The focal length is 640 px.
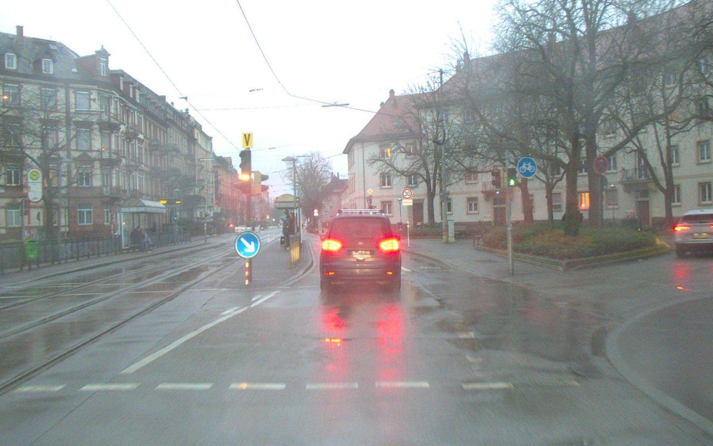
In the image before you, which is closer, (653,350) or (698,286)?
(653,350)

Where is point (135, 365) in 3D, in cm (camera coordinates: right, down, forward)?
(-235, 145, 694)

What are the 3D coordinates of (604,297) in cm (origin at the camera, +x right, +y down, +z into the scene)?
(468, 133, 1210)

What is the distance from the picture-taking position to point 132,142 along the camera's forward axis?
7768cm

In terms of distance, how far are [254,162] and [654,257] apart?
14116mm

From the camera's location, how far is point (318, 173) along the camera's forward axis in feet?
53.8

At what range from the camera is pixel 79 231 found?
6623 cm

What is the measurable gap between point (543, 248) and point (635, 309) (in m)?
11.9

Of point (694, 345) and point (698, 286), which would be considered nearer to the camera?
point (694, 345)

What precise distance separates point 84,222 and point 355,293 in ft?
197

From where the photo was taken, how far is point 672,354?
7.11 metres

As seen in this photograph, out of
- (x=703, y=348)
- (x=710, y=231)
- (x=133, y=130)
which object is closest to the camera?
(x=703, y=348)

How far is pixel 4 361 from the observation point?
16.1 metres

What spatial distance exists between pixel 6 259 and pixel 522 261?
1559 centimetres

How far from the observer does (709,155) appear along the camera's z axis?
4760 cm

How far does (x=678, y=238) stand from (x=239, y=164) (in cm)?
1542

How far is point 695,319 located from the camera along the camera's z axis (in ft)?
30.5

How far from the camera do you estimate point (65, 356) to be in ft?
24.7

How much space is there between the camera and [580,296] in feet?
40.4

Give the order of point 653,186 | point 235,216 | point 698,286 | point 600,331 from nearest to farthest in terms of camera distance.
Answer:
point 600,331 < point 698,286 < point 235,216 < point 653,186

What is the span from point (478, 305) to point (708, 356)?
4.94m

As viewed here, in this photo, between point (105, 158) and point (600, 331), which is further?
point (105, 158)

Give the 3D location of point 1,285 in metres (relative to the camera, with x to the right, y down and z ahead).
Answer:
(-8.83, 1.47, 16.24)
